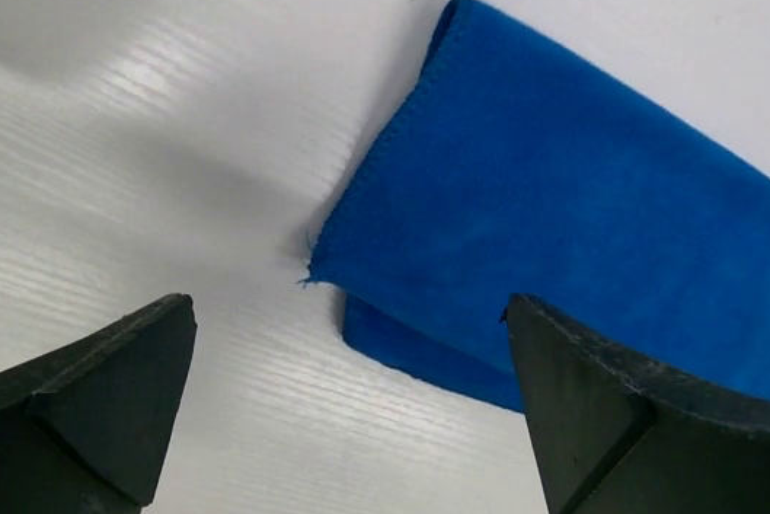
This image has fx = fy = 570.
Along the gripper's forward direction, how far do the fingertips have left to the blue towel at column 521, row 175 in centimeters? Answer: roughly 8.5 cm
Operator check: the blue towel left or right of TCP? Answer: right
